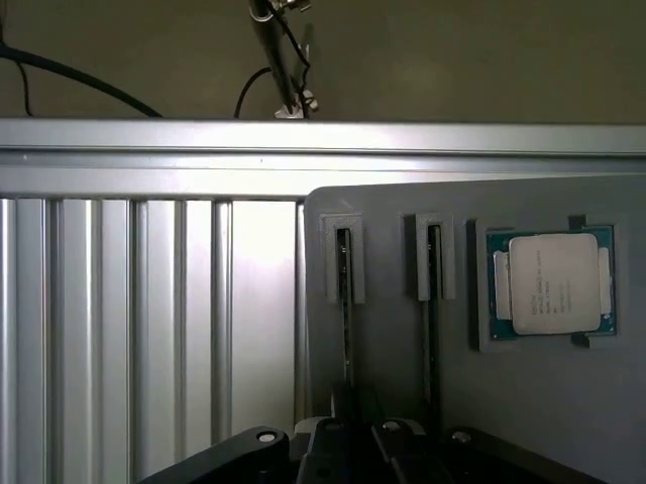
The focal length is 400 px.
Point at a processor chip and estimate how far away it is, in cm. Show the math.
Position in the image: (552, 266)
Edge pixels: (552, 234), (557, 332)
Apparent size = sqrt((557 - 552)**2 + (332 - 234)**2) = 98 px
Actual size ~ 4.2 cm
Distance from the camera = focal length * actual size / apparent size = 400 * 4.2 / 98 = 17.1 cm
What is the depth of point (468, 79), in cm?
105.1
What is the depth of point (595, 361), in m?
0.179
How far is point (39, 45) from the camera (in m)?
1.047
